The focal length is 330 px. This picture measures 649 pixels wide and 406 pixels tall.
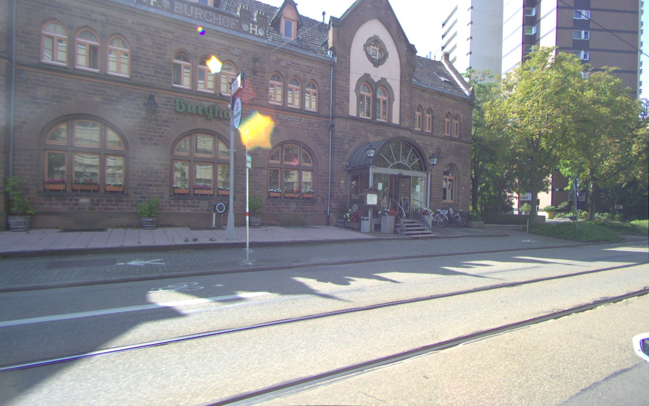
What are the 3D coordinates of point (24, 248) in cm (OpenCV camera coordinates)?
(-719, 99, 792)

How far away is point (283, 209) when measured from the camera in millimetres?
15548

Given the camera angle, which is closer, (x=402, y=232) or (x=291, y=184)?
(x=402, y=232)

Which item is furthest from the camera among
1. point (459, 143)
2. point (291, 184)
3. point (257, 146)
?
point (459, 143)

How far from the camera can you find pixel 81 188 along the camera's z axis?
11861 mm

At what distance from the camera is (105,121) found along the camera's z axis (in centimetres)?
1212

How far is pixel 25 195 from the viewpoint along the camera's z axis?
35.8 feet

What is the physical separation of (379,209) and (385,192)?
12.2 ft

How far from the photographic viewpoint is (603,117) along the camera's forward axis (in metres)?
16.8

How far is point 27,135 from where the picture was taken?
10956mm

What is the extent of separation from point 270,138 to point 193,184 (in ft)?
12.7

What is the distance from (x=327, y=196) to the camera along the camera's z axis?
16588 millimetres

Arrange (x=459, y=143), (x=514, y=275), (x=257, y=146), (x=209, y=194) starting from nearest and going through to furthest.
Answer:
(x=514, y=275), (x=209, y=194), (x=257, y=146), (x=459, y=143)

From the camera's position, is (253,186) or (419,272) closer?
(419,272)

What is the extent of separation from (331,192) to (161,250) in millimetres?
8808

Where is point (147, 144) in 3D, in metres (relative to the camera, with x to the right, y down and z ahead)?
(-6.85, -2.21, 12.68)

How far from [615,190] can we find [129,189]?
5110 cm

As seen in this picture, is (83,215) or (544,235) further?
(544,235)

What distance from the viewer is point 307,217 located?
53.0ft

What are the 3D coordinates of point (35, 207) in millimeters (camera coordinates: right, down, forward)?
(-9709, 58, 11104)

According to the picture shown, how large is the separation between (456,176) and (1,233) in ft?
71.2

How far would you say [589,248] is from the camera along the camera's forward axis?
1355 centimetres

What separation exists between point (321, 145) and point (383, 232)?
529cm
